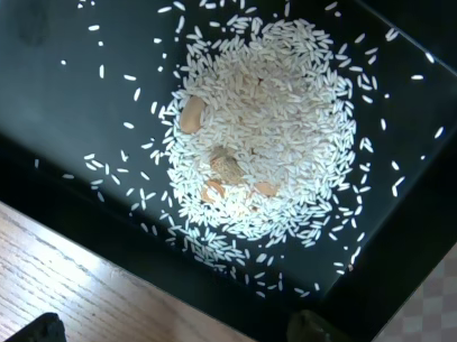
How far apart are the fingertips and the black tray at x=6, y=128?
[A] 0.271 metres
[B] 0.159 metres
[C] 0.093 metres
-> [B]
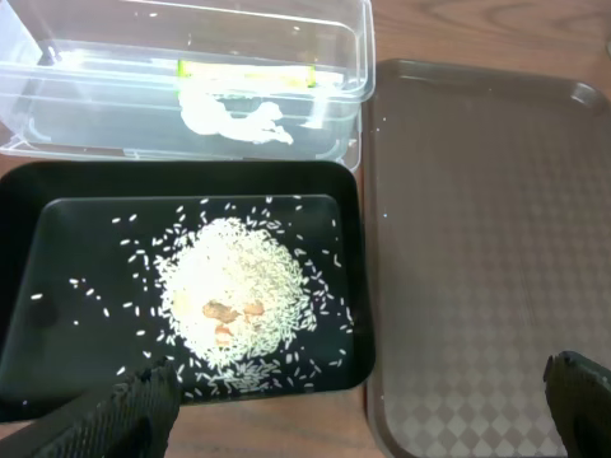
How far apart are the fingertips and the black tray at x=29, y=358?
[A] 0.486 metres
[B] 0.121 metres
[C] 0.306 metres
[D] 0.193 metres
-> [C]
